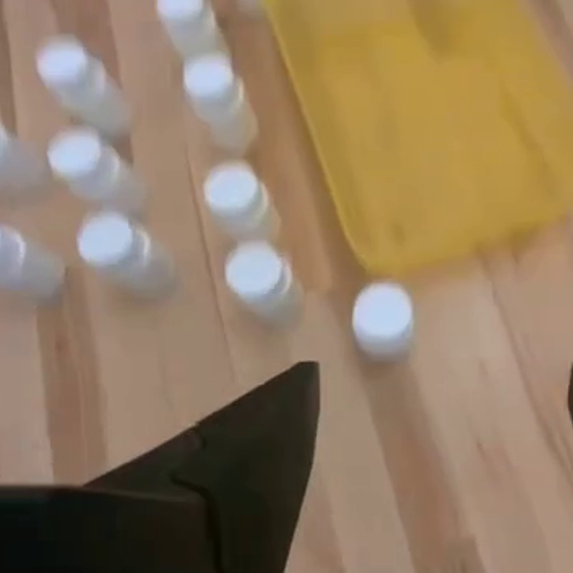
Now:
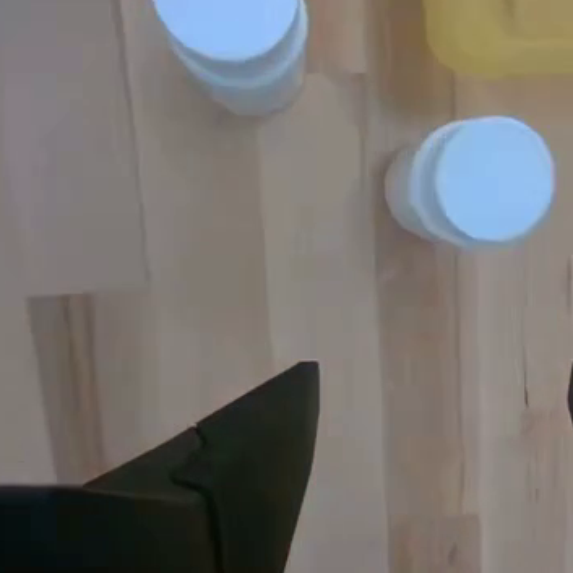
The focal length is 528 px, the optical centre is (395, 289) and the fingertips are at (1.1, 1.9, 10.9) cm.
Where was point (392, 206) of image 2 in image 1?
[360, 348]
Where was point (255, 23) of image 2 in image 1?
[267, 275]
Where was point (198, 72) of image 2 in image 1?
[251, 307]
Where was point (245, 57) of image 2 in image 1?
[266, 291]
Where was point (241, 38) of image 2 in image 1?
[263, 283]
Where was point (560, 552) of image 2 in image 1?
[547, 559]
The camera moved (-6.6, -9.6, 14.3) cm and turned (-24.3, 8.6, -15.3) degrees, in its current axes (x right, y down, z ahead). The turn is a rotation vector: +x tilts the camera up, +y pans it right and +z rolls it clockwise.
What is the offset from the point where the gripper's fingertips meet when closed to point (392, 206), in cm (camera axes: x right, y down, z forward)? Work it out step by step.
Same point in image 1: (360, 348)
Lens distortion: small
Without the rotation = (360, 348) rotated by (24.3, -8.6, 15.3) degrees = (291, 95)
Parallax in y = 95 - 206 = -111 px
Pixels from centre = 95 - 289 = -194 px
Depth = (focal length * move down - pixels from centre * move ahead) / parallax = (528 * (-9.6) - (-194) * 14.3) / (-111) = (-5068.8 - (-2774.2)) / (-111) = -2294.6 / (-111) = 20.7 cm
Right of the camera = (x - centre x) * depth / focal length = (392 - 395) * 20.7 / 528 = -0.1 cm
Down from the camera = (y - centre y) * depth / focal length = (206 - 289) * 20.7 / 528 = -3.3 cm
Offset = (right, down, depth) - fingertips = (-0.1, -3.3, 20.7) - (1.1, 1.9, 10.9) = (-1.2, -5.2, 9.8) cm
Between the fingers? no
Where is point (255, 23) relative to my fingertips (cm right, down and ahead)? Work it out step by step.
Same point in image 1: (267, 275)
Lens distortion: small
Without the rotation = (267, 275) rotated by (24.3, -8.6, 15.3) degrees = (200, -26)
Parallax in x = 200 - 255 = -55 px
Pixels from centre = 200 - 395 = -195 px
Depth = (focal length * move right - pixels from centre * move ahead) / parallax = (528 * (-6.6) - (-195) * 14.3) / (-55) = (-3484.8 - (-2788.5)) / (-55) = -696.3 / (-55) = 12.7 cm
Right of the camera = (x - centre x) * depth / focal length = (255 - 395) * 12.7 / 528 = -3.4 cm
Down from the camera = (y - centre y) * depth / focal length = (23 - 289) * 12.7 / 528 = -6.4 cm
Offset = (right, down, depth) - fingertips = (-3.4, -6.4, 12.7) - (1.1, 1.9, 10.9) = (-4.5, -8.3, 1.8) cm
Between the fingers? no
